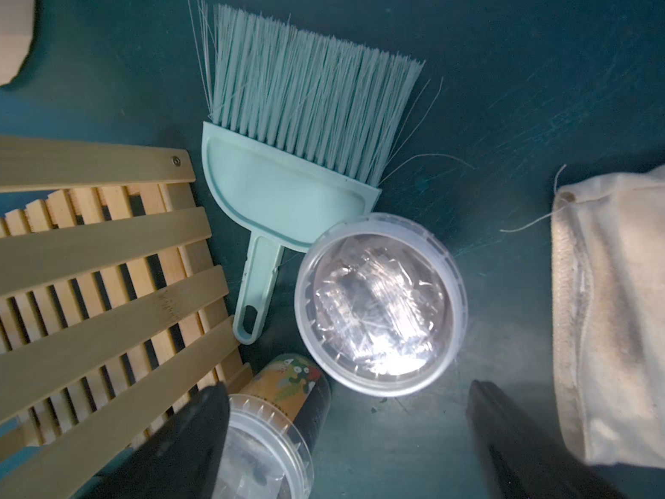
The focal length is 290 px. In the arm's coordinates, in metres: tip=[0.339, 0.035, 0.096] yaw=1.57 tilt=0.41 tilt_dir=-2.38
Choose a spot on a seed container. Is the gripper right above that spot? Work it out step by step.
Seed container: pixel (380, 304)
Where the gripper would land: (363, 360)
Offset right in the image ≈ 0.006 m
Offset up in the image ≈ 0.024 m
Image right, in the arm's axes = (cos(yaw), sin(yaw)) = (cos(1.57), sin(1.57)) = (0.001, 1.000)
Image up, in the arm's axes = (-sin(yaw), cos(yaw)) = (-1.000, 0.001)
Move = offset right × image right + offset up × image up = 0.006 × (0.001, 1.000) + 0.024 × (-1.000, 0.001) = (-0.024, 0.006) m
Target = tip + move = (0.339, 0.035) + (-0.024, 0.006) = (0.315, 0.041) m
Length of the move = √((-0.024)² + 0.006²) = 0.025 m
Lined up (within 0.02 m)? 0.025 ≥ 0.02, so no
